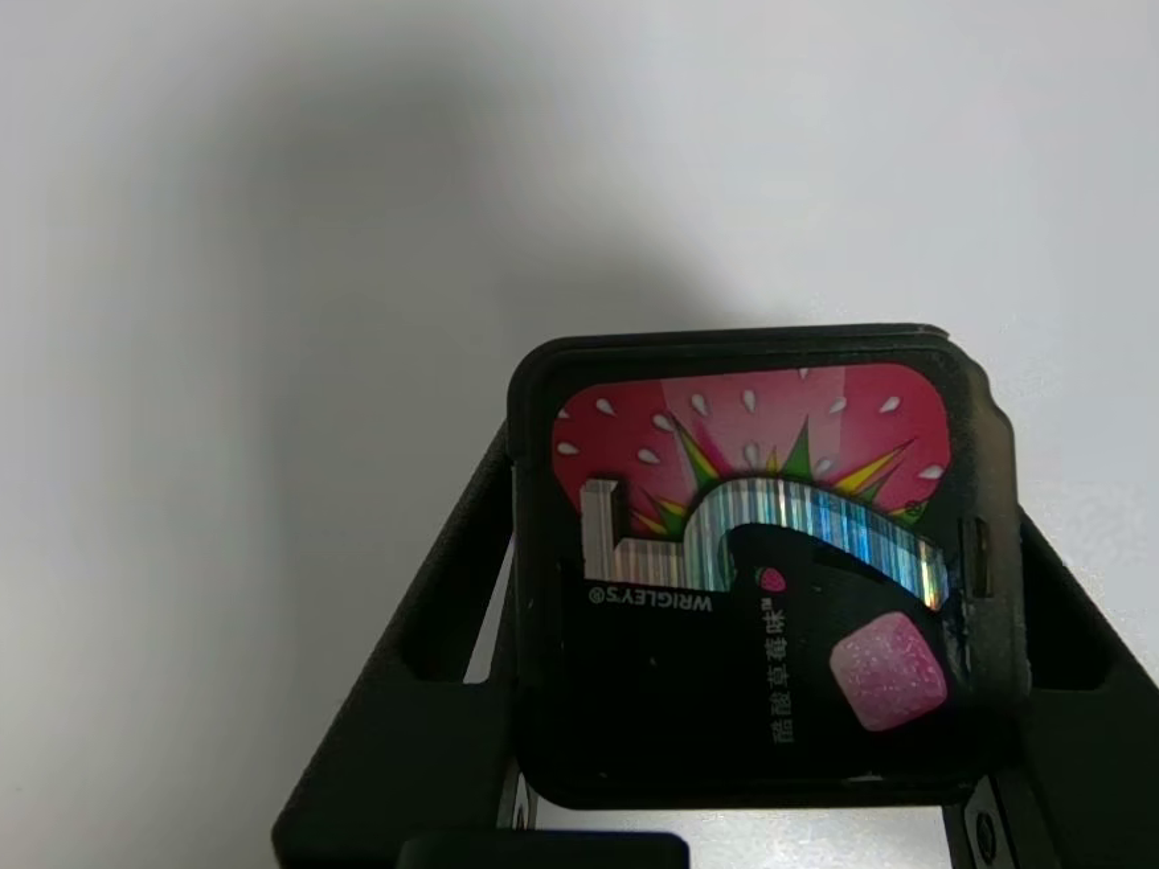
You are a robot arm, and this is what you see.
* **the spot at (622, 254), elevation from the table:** 0.0 cm
